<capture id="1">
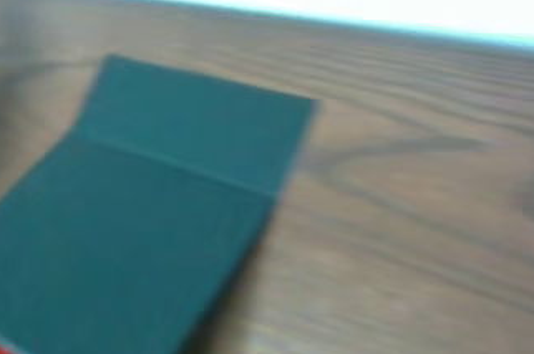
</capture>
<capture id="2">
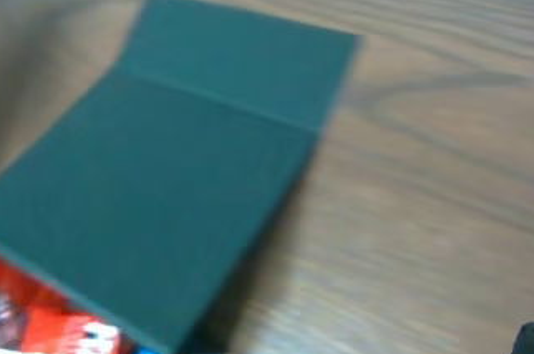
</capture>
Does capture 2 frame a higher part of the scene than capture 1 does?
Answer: no
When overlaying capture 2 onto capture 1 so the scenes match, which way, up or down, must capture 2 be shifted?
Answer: down
